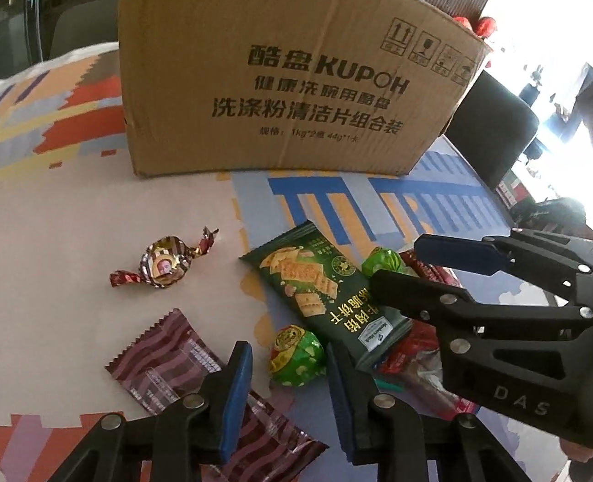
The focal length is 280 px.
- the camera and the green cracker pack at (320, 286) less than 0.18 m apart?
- Yes.
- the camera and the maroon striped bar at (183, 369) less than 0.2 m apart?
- Yes.
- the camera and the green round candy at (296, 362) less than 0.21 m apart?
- Yes.
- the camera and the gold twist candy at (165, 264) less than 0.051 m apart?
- No.
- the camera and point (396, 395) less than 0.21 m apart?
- Yes.
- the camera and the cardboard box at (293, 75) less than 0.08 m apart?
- No.
